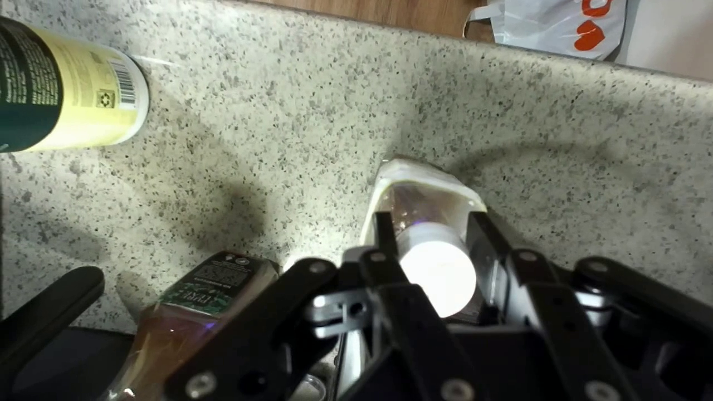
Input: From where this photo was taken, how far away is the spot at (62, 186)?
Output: The depth is 37.6 centimetres.
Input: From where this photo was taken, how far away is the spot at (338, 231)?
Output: The depth is 37.2 centimetres.
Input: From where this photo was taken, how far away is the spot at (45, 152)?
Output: The depth is 37.1 centimetres.
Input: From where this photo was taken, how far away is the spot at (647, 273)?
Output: The depth is 36.8 centimetres.
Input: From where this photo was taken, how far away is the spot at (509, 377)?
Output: The depth is 8.3 centimetres.
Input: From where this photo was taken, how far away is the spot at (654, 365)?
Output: The depth is 10.6 centimetres.
